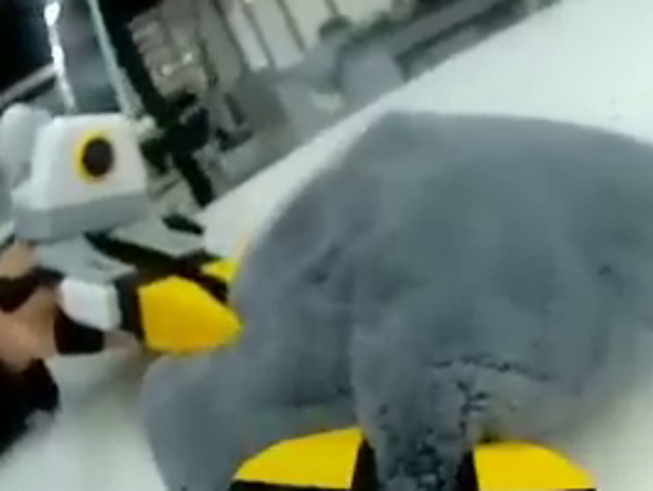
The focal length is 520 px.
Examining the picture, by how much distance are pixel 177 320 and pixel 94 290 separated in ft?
0.161

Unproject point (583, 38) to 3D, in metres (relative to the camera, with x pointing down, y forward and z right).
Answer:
(-0.259, 0.559, 0.318)

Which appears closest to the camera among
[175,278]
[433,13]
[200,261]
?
[175,278]

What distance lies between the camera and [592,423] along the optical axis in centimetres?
14.3

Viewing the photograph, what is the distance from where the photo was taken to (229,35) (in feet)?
19.306

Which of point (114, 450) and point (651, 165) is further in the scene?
point (114, 450)

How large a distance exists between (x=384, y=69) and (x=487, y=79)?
5.360ft

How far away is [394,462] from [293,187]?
46.0cm

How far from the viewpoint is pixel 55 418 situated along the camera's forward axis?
1.095ft

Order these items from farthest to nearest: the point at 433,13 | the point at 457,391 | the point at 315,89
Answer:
1. the point at 315,89
2. the point at 433,13
3. the point at 457,391

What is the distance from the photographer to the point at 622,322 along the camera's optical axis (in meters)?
0.123

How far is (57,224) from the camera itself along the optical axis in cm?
25.3

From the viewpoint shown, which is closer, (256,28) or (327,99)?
(327,99)

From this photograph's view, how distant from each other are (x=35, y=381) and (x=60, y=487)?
113 millimetres

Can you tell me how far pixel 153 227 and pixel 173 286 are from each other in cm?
8.8

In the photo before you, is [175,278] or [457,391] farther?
[175,278]

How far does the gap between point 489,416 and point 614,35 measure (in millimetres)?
581

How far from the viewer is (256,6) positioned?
214.82 inches

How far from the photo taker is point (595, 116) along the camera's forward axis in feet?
1.107

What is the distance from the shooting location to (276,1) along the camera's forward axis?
5.212m

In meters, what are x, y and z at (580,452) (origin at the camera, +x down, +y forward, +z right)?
(0.066, 0.137, 0.075)

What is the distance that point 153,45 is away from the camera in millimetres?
5176

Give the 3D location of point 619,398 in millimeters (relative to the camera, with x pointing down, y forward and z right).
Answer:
(52, 144, 92)
